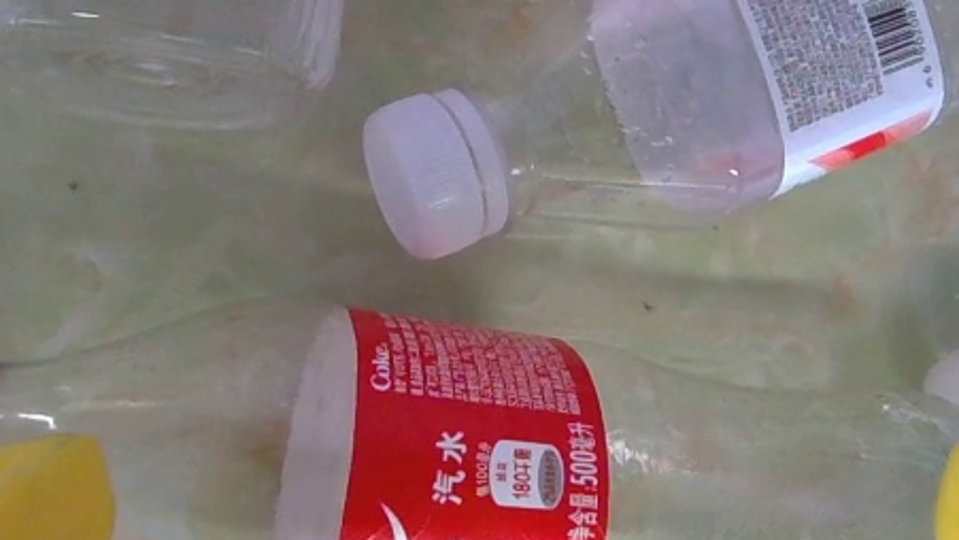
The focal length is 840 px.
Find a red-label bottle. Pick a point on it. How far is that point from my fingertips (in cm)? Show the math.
Where the fingertips would meet: pixel (522, 428), depth ≈ 9.5 cm
Red-label bottle: pixel (451, 498), depth ≈ 13.2 cm
Forward = object depth - fingertip depth = 13.2 - 9.5 = 3.7 cm
Right of the fingertips ≈ -1.1 cm
Down from the fingertips ≈ 2.3 cm
Total distance = √(forward² + right² + down²) = √(3.7² + (-1.1)² + 2.3²) = 4.5 cm
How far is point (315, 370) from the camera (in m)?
0.14
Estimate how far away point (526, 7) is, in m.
0.22
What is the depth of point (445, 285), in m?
0.20
